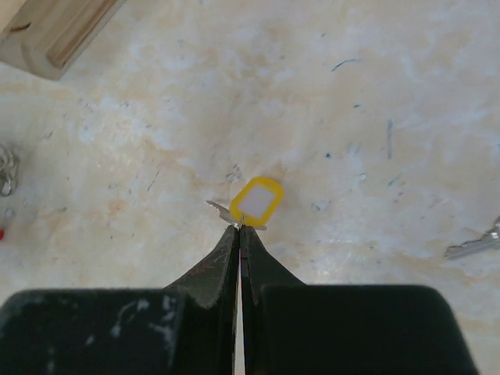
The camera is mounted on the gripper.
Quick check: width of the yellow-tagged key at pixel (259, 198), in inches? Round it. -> 1 in.
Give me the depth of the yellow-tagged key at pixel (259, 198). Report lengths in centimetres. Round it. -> 20 cm.
